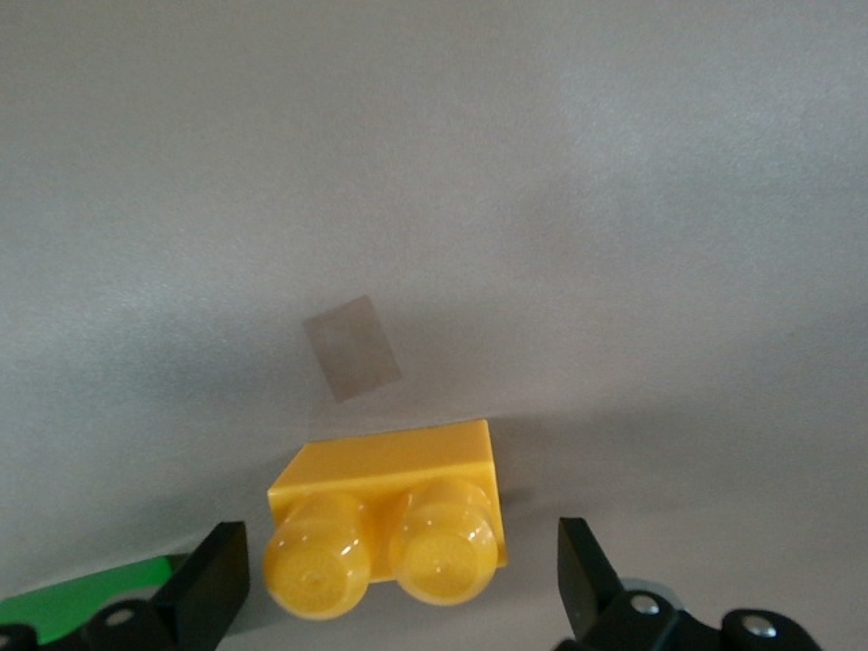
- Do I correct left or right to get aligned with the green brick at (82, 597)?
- Left
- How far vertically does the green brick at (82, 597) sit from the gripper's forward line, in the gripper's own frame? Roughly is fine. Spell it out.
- Three centimetres down
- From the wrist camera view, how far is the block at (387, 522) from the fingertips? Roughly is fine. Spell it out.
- Three centimetres
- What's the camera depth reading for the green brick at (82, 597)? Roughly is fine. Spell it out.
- Seventeen centimetres
